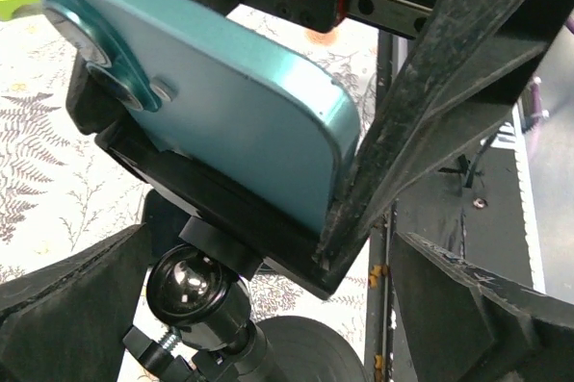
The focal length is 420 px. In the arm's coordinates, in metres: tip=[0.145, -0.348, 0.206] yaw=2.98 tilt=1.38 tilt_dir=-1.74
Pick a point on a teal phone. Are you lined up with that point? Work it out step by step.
Teal phone: pixel (233, 103)
Spot straight below the gripper: (262, 335)
Error right in the picture ≈ -0.010 m
Error up in the picture ≈ -0.009 m, ignoring height (the point only appears above the landing spot because of the viewpoint)
Picture right, in the arm's axes = (cos(yaw), sin(yaw)) = (cos(2.98), sin(2.98)) = (-0.987, 0.161)
Picture up, in the arm's axes = (-sin(yaw), cos(yaw)) = (-0.161, -0.987)
Move = error right × picture right + error up × picture up = -0.010 × (-0.987, 0.161) + (-0.009) × (-0.161, -0.987) = (0.011, 0.007) m
New position = tip + move = (0.145, -0.348) + (0.011, 0.007) = (0.156, -0.341) m
Length of the move = √(0.011² + 0.007²) = 0.013 m
Lined up (within 0.02 m)? 0.013 < 0.02, so yes
